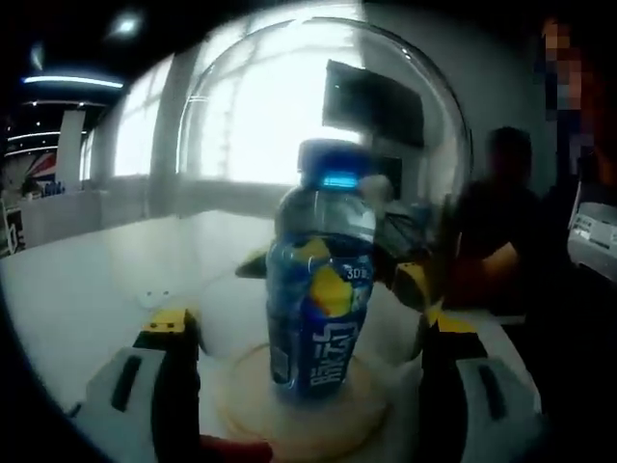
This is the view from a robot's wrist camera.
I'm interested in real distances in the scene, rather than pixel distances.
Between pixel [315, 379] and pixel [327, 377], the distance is 0.9 centimeters.
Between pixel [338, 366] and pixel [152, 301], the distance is 31.5 centimeters.
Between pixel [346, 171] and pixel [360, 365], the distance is 20.9 centimeters.
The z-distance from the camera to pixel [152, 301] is 24.6 centimeters.
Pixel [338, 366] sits 11.7 centimeters from the camera.
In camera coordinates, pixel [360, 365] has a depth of 18.7 centimeters.
